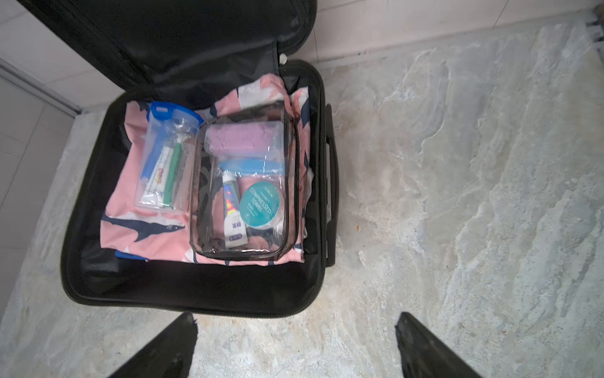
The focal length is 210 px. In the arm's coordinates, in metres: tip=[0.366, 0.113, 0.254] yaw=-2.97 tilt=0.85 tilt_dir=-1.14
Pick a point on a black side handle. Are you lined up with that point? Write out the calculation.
Black side handle: at (333, 183)
Going straight down, the gripper lands at: (334, 297)
Gap right in the image ≈ 0.016 m
Gap up in the image ≈ 0.133 m
Image right, in the arm's axes = (cos(yaw), sin(yaw)) = (cos(-2.97), sin(-2.97)) = (-0.985, -0.171)
Image up, in the arm's axes = (-sin(yaw), cos(yaw)) = (0.171, -0.985)
Move = gap right × image right + gap up × image up = 0.016 × (-0.985, -0.171) + 0.133 × (0.171, -0.985) = (0.007, -0.134) m
Target = tip + move = (0.366, 0.113) + (0.007, -0.134) = (0.373, -0.021) m
Length of the move = √(0.007² + (-0.134)²) = 0.134 m
Lined up (within 0.02 m)? 0.134 ≥ 0.02, so no
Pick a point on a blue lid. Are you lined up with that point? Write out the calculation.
Blue lid: at (162, 114)
Going straight down, the gripper lands at: (334, 297)
Gap right in the image ≈ -0.217 m
Gap up in the image ≈ 0.236 m
Image right, in the arm's axes = (cos(yaw), sin(yaw)) = (cos(-2.97), sin(-2.97)) = (-0.985, -0.171)
Image up, in the arm's axes = (-sin(yaw), cos(yaw)) = (0.171, -0.985)
Move = gap right × image right + gap up × image up = -0.217 × (-0.985, -0.171) + 0.236 × (0.171, -0.985) = (0.254, -0.195) m
Target = tip + move = (0.366, 0.113) + (0.254, -0.195) = (0.620, -0.082) m
Length of the move = √(0.254² + (-0.195)²) = 0.320 m
Lined up (within 0.02 m)? 0.320 ≥ 0.02, so no
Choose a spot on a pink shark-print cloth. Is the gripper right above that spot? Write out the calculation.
Pink shark-print cloth: at (143, 225)
Going straight down, the gripper lands at: (334, 297)
Gap right in the image ≈ -0.267 m
Gap up in the image ≈ 0.097 m
Image right, in the arm's axes = (cos(yaw), sin(yaw)) = (cos(-2.97), sin(-2.97)) = (-0.985, -0.171)
Image up, in the arm's axes = (-sin(yaw), cos(yaw)) = (0.171, -0.985)
Move = gap right × image right + gap up × image up = -0.267 × (-0.985, -0.171) + 0.097 × (0.171, -0.985) = (0.280, -0.050) m
Target = tip + move = (0.366, 0.113) + (0.280, -0.050) = (0.646, 0.063) m
Length of the move = √(0.280² + (-0.050)²) = 0.284 m
Lined up (within 0.02 m)? 0.284 ≥ 0.02, so no
